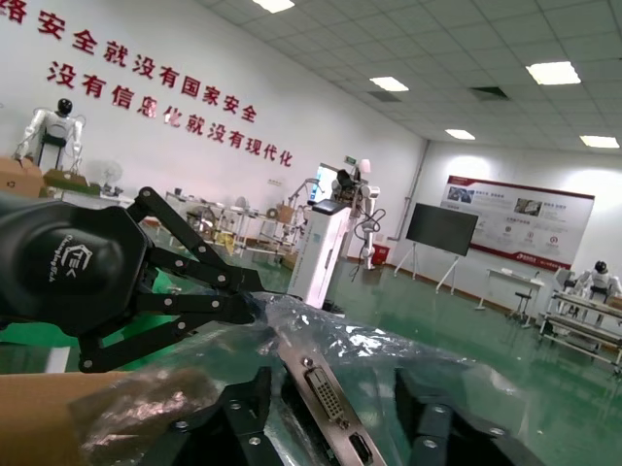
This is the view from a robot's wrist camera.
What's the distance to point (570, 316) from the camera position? It's 5.61 m away.
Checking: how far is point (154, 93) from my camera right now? 5.38 m, roughly.
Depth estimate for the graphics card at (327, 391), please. 0.16 m or so.
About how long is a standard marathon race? A standard marathon is about 42 kilometres, or roughly 26 miles, long.
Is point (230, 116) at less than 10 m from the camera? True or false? true
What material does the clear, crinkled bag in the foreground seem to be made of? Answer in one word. Plastic
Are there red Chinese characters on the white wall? Yes, two lines of red Chinese characters are on the white wall.
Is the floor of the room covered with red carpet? No, the floor is smooth, shiny and green.
